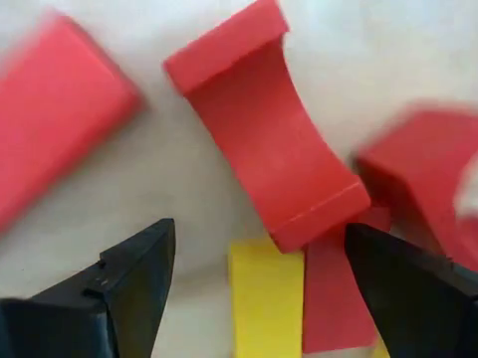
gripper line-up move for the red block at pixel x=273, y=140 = right by 0 centimetres, up by 4 centimetres
